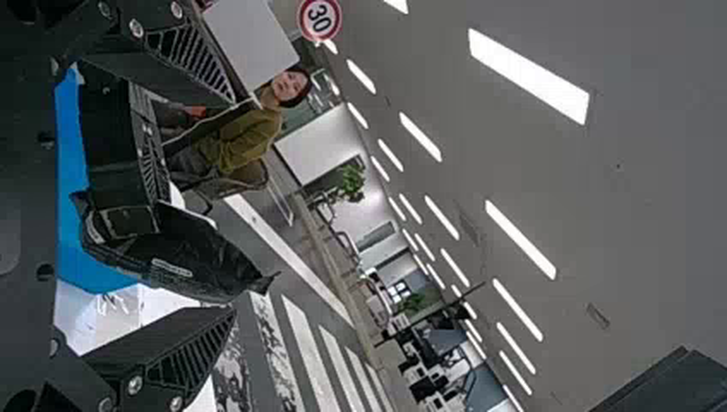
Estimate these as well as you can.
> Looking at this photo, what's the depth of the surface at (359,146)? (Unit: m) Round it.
8.1
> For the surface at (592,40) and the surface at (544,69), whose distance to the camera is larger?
surface at (544,69)
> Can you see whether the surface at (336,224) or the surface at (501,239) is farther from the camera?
surface at (336,224)
